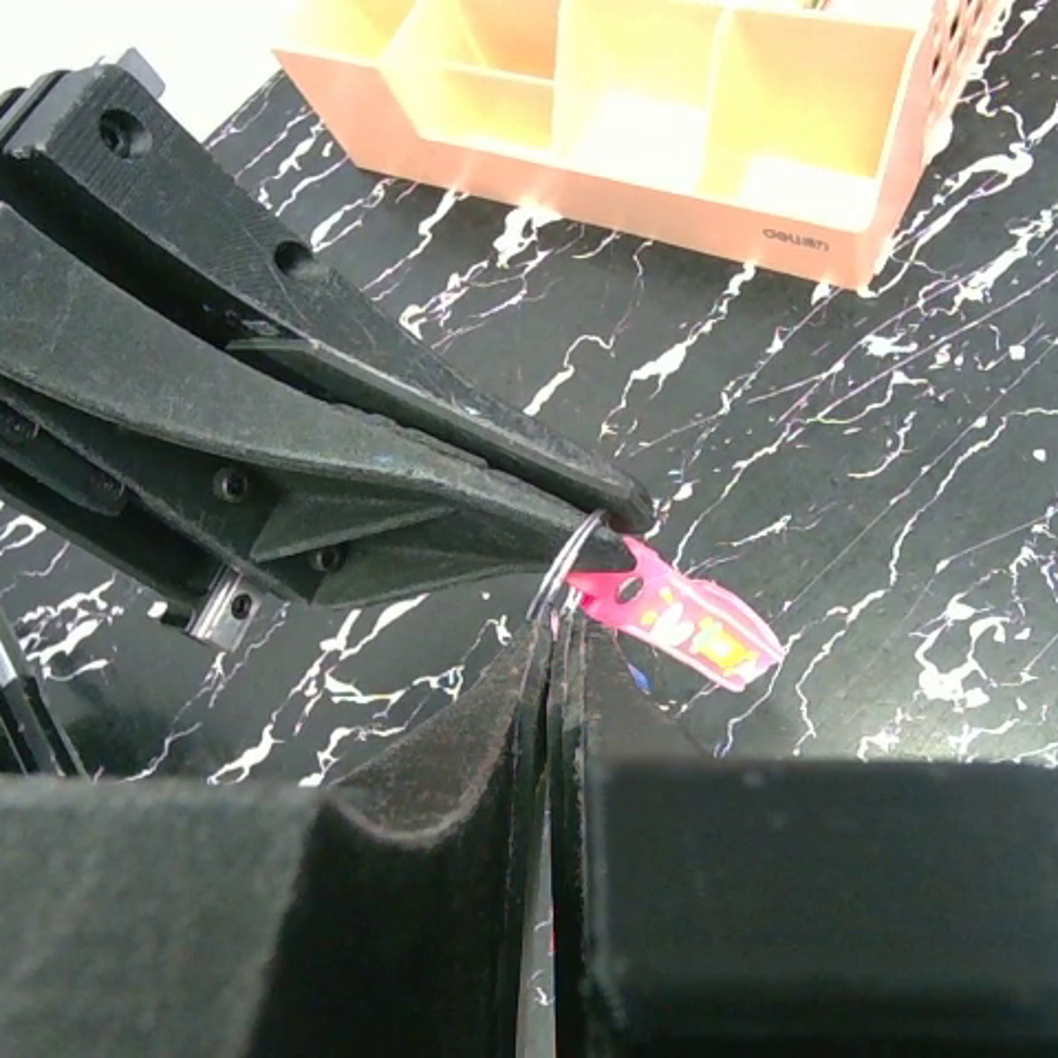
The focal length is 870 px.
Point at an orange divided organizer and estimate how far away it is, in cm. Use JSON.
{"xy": [765, 133], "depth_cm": 41.9}
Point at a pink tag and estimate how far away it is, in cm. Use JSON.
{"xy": [686, 618], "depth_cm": 19.1}
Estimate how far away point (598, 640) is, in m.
0.133
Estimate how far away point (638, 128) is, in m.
0.444
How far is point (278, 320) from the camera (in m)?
0.152
